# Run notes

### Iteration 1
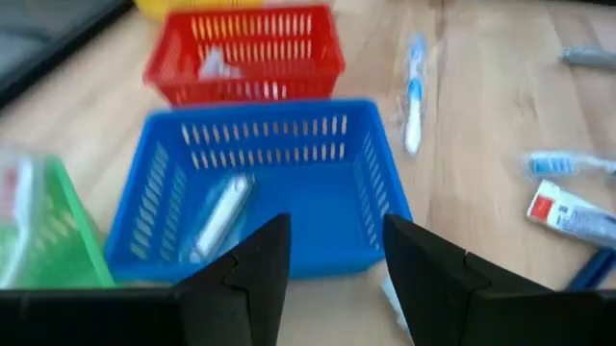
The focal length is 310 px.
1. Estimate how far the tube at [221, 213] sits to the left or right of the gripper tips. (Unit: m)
left: 0.071 metres
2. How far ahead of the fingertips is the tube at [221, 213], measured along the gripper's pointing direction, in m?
0.093 metres

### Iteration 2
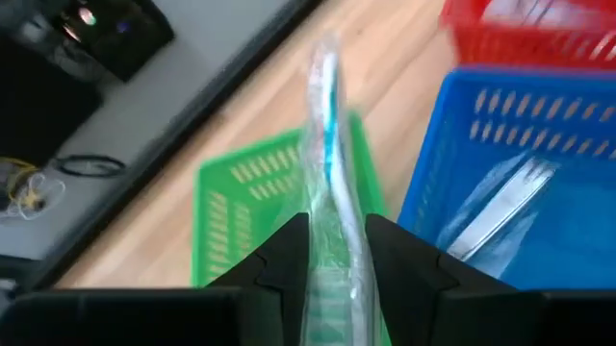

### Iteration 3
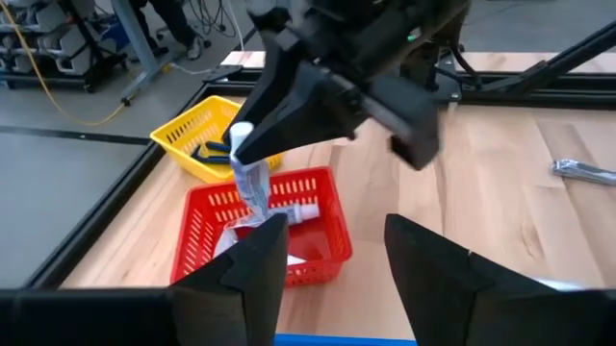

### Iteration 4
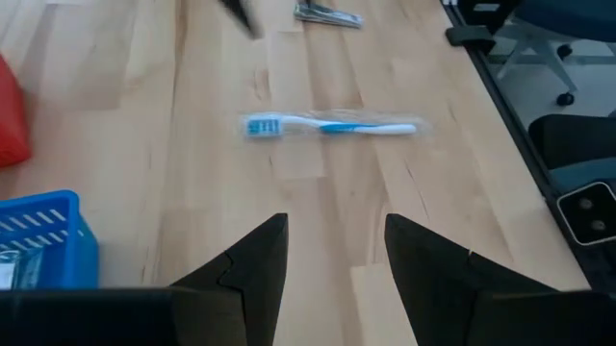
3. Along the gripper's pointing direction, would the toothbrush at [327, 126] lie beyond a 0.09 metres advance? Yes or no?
yes

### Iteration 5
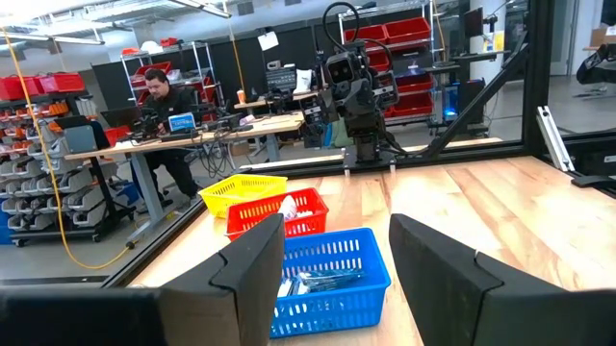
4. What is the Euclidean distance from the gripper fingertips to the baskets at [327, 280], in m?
0.278 metres
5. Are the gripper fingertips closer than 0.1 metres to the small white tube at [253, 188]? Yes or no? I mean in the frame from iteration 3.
no
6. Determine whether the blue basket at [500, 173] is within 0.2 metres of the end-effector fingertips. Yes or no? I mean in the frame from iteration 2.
yes
